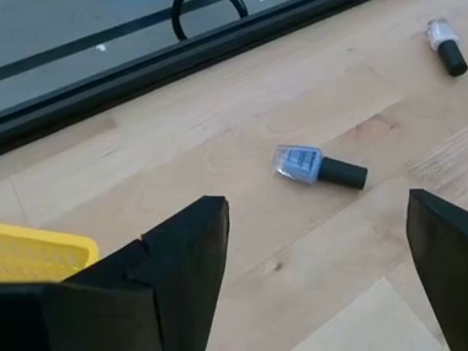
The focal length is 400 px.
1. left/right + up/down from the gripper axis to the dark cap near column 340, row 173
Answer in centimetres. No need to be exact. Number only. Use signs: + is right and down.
[3, 6]
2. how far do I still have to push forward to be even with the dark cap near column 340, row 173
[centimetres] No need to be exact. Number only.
14
